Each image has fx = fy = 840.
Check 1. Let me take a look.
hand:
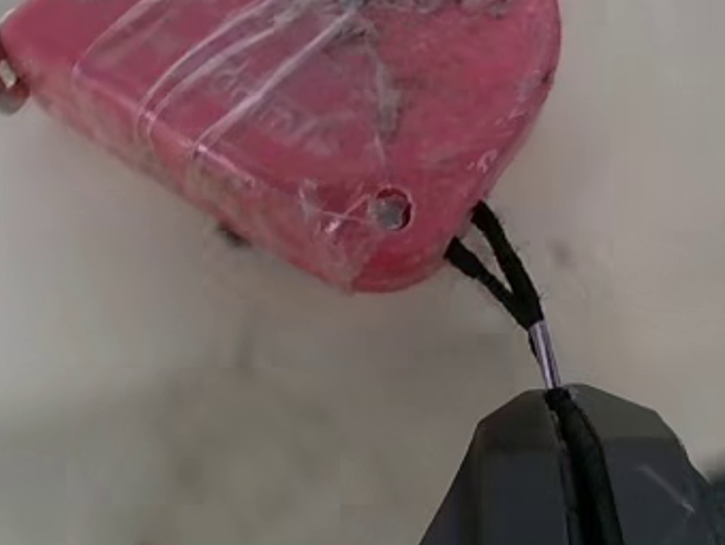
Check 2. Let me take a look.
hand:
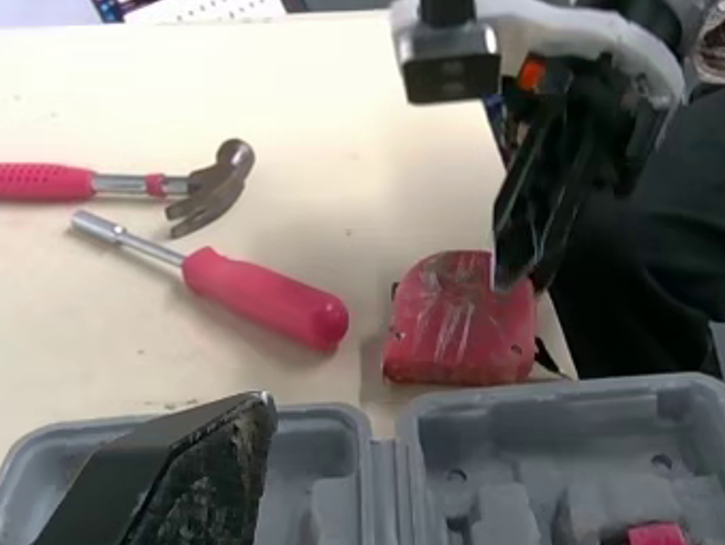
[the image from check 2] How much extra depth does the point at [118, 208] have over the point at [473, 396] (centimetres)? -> 15.9
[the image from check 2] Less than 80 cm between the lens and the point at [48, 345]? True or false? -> True
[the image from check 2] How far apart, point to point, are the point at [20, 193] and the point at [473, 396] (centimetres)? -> 28.3
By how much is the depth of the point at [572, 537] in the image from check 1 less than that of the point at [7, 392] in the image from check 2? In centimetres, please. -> 27.0
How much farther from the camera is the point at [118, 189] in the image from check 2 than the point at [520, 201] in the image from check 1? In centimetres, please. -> 34.1
